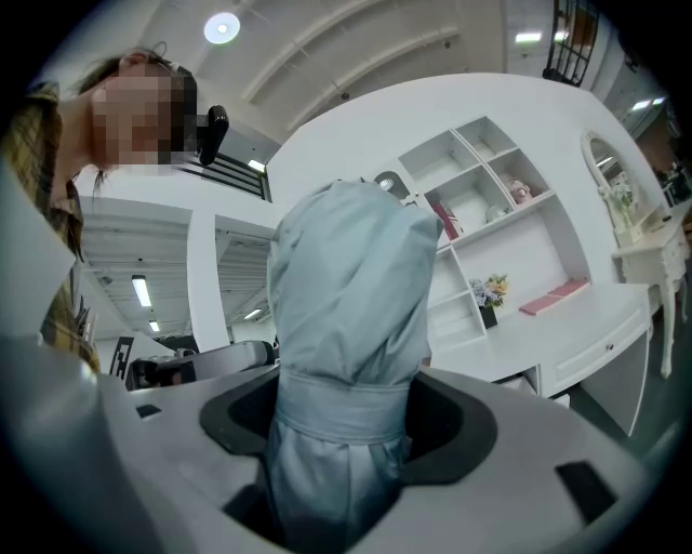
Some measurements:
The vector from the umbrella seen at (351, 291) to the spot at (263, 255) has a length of 279.0 centimetres.
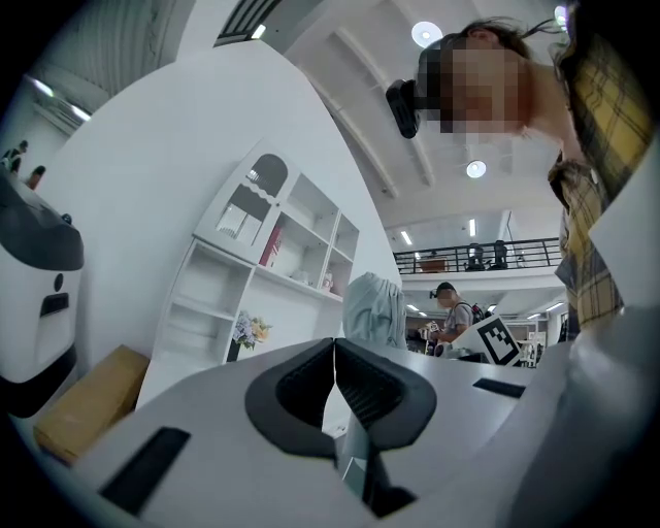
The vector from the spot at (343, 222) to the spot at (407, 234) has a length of 568.3 centimetres.
